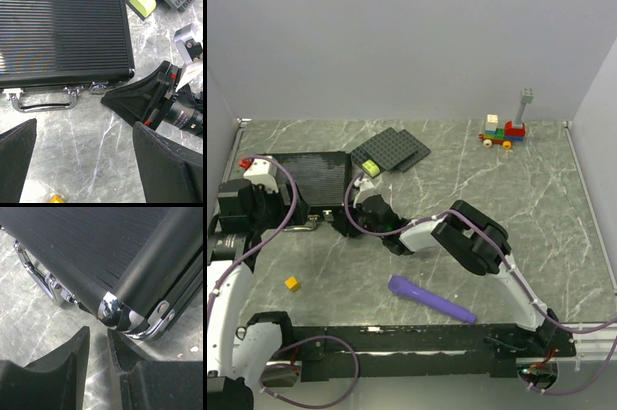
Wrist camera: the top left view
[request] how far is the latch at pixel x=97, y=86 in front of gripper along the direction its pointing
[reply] It's 13 cm.
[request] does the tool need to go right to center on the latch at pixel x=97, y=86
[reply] Yes.
